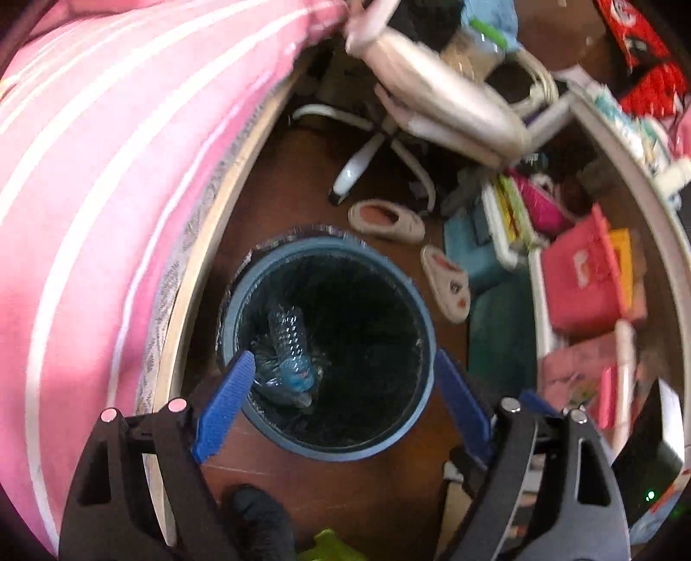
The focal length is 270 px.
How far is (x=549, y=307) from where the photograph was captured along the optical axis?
47.4 cm

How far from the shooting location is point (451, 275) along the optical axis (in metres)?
0.76

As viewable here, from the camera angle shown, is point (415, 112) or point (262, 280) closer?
point (262, 280)

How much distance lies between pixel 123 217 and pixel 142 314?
0.08 metres

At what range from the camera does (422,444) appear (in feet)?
1.94

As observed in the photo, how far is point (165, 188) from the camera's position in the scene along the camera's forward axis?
0.16 metres

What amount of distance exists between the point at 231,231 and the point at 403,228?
0.47 m

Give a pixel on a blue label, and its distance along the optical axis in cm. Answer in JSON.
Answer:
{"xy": [294, 371], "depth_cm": 45.3}

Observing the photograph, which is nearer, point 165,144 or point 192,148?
point 165,144

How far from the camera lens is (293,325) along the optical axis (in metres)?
0.45

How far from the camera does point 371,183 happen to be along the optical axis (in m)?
0.83

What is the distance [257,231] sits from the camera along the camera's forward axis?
61.3 cm

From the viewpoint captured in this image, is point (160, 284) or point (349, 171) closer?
point (160, 284)

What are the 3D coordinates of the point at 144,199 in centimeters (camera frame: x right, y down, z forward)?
(-14.1, -5.7, 14.1)

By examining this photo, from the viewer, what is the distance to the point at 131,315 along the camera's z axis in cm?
14.0

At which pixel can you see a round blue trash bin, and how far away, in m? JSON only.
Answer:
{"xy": [415, 298], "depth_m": 0.354}

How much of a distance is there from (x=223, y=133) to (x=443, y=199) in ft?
2.85

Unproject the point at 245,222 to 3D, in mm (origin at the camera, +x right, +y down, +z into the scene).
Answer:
(-241, -141, 607)

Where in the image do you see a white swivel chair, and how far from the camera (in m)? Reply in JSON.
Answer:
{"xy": [441, 108], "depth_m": 0.383}

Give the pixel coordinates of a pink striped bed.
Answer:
[108,173]

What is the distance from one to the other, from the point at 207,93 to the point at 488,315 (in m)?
0.82
